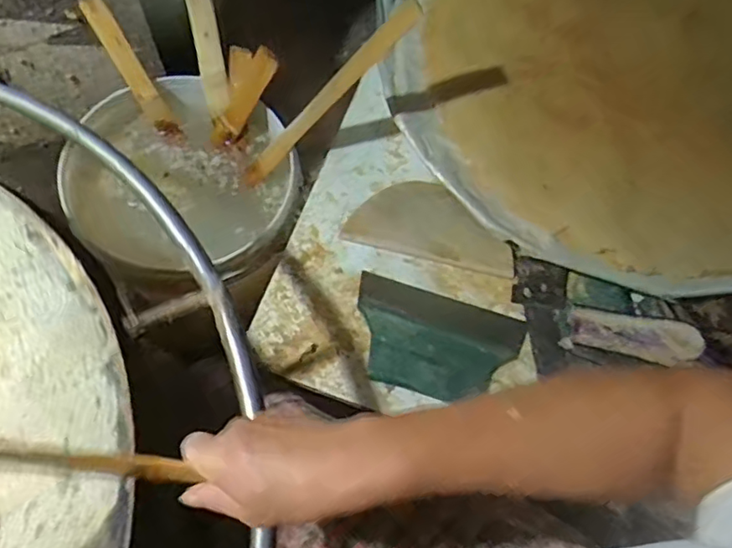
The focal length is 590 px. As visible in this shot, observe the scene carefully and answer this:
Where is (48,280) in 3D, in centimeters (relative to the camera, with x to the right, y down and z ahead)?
(-25.7, 0.5, 47.9)

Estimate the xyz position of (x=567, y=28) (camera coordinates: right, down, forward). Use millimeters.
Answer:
(277, -337, 811)

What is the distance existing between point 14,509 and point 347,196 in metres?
0.485

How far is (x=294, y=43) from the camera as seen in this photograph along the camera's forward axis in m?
1.427

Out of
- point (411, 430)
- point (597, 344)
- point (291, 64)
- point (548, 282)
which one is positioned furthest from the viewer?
point (291, 64)

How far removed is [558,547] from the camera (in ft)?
1.600

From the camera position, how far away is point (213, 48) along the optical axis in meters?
0.756

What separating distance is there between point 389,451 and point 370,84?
0.574 meters

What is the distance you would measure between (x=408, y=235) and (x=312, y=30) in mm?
846

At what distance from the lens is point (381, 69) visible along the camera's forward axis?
788 millimetres

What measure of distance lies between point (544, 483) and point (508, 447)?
30 mm

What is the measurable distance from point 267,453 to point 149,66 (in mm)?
720

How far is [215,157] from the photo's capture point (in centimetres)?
80.0

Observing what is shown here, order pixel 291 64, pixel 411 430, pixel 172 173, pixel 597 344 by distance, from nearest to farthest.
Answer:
pixel 411 430
pixel 597 344
pixel 172 173
pixel 291 64

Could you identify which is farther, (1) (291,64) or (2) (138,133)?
(1) (291,64)

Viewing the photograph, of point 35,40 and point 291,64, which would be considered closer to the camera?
point 35,40

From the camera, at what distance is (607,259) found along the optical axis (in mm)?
670

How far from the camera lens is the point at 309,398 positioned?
0.645 metres

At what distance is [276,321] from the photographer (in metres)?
0.671

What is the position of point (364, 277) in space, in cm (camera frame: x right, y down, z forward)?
(-0.1, 0.4, 70.5)

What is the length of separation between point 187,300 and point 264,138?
0.375 meters

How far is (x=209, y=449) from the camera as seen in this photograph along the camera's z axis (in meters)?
0.376

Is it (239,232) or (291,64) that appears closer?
(239,232)
